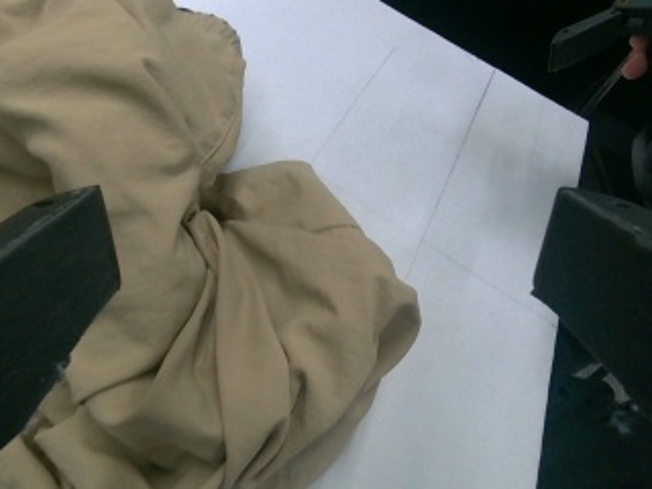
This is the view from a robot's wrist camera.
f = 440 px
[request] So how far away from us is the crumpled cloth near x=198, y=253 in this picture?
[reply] 6.5 in
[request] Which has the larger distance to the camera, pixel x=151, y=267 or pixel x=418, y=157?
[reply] pixel x=418, y=157
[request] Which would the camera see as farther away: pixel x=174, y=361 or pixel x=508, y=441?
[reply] pixel x=508, y=441
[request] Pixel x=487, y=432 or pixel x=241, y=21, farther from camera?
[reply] pixel x=241, y=21
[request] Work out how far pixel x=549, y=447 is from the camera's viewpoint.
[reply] 10.2 in
